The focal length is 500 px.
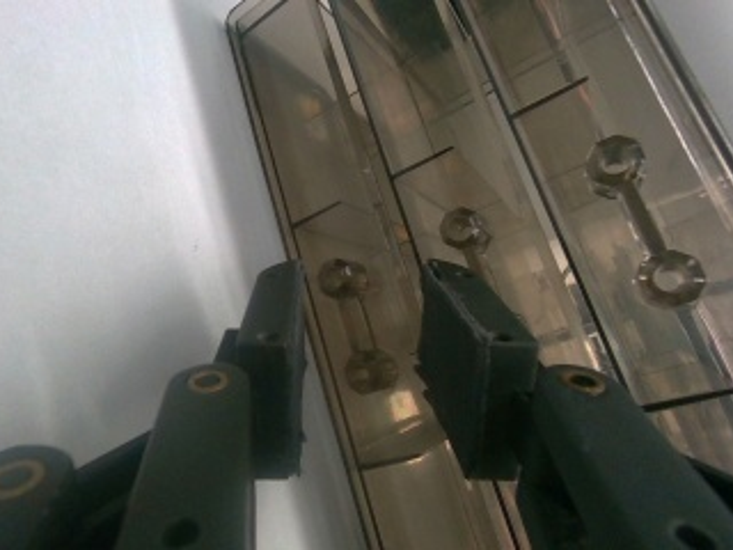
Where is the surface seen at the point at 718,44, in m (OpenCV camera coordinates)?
(0.886, -0.585, 1.343)

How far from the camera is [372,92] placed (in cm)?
14.0

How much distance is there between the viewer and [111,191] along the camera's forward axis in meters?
0.098

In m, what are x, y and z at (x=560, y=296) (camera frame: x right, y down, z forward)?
(0.042, 0.005, 0.114)

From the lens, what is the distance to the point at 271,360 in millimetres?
68

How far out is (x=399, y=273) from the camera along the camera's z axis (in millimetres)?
131

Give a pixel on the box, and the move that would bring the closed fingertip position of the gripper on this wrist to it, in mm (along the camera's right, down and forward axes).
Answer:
(544, 207), offset (42, -22, 4)

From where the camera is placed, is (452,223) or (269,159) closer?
(452,223)

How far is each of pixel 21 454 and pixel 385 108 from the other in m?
0.117

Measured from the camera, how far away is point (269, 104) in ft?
0.512

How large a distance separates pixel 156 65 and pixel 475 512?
138mm

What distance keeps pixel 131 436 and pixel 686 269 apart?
0.105 meters

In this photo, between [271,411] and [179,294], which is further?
[179,294]

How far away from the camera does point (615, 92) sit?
11.1cm

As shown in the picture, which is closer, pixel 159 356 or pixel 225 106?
pixel 159 356

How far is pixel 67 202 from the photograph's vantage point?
8.8 cm

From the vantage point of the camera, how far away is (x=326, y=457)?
0.128 metres

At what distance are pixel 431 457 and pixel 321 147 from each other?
9.0 cm
